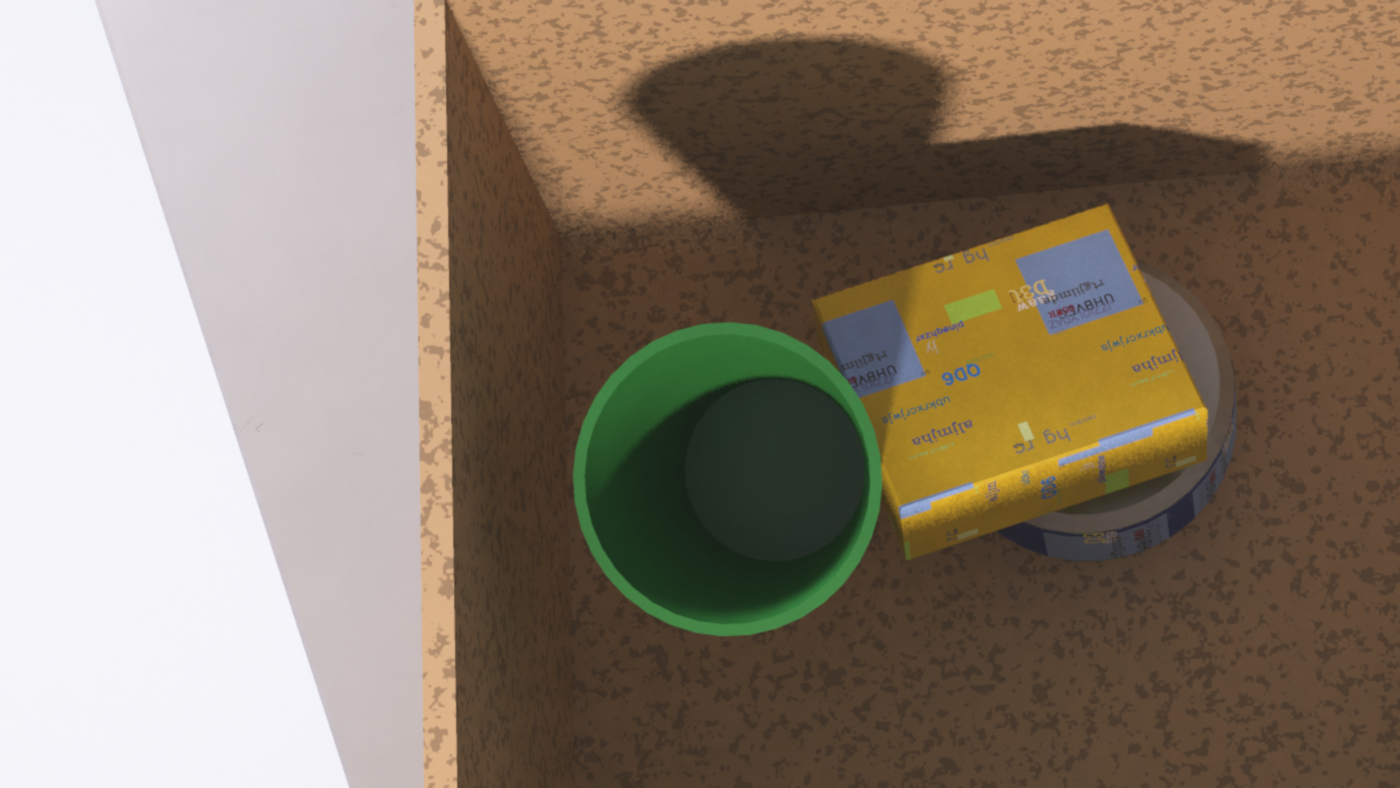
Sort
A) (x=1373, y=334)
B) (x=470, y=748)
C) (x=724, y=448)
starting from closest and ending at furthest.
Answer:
(x=470, y=748)
(x=724, y=448)
(x=1373, y=334)

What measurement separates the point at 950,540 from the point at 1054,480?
33mm

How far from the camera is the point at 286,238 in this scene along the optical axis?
46.33 inches

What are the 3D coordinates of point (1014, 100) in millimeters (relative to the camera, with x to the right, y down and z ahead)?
(89, -83, 1079)

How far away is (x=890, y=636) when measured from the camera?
110.1cm

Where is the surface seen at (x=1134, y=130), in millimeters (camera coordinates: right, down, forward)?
(126, -76, 1102)

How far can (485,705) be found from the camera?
97.5 centimetres

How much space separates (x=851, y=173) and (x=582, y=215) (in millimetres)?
84

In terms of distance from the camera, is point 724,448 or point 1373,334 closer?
point 724,448

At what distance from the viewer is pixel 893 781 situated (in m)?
1.086

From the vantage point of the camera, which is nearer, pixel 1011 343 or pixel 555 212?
pixel 1011 343

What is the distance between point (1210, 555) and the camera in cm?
109.5

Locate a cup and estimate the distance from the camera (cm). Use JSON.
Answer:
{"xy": [727, 479], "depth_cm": 103.8}

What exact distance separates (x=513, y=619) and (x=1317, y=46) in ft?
0.893

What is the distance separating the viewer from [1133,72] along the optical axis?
3.494 feet

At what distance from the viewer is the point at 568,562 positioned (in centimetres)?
112.1

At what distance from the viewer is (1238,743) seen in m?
1.075

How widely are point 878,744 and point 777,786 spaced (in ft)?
0.103
